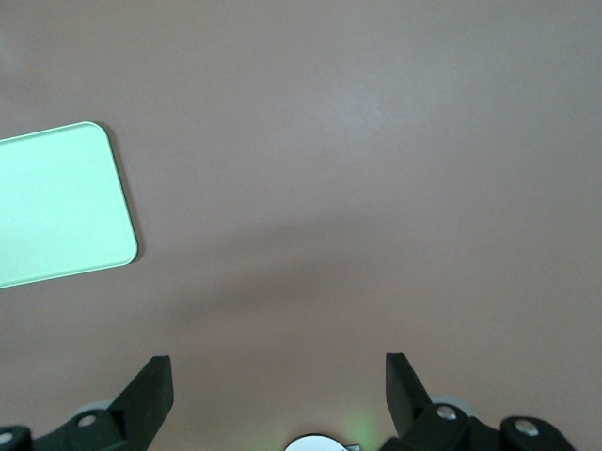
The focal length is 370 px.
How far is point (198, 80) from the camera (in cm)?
62.1
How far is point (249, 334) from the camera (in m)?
0.70
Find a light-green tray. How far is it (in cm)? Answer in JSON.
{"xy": [66, 225], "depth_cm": 68.0}
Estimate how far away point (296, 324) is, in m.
0.69
